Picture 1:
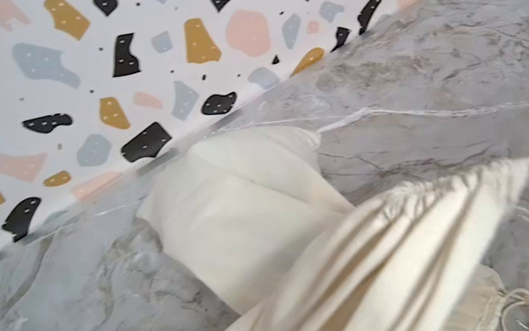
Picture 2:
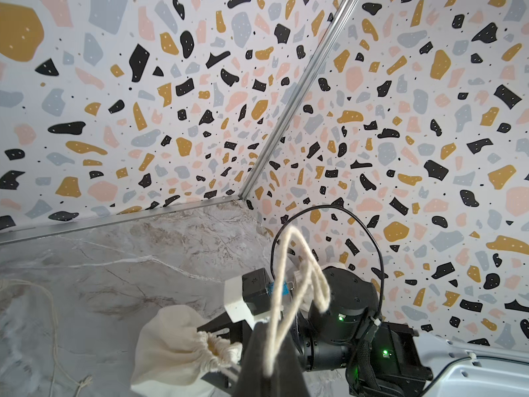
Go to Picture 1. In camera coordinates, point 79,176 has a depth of 54.0 centimeters.
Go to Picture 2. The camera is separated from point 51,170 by 41.6 centimeters.
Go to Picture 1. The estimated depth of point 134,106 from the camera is 54.2 centimeters.
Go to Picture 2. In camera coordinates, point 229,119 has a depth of 62.8 centimeters.
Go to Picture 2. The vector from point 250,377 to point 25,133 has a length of 49.3 centimeters.
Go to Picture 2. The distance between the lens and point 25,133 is 36.0 centimeters.
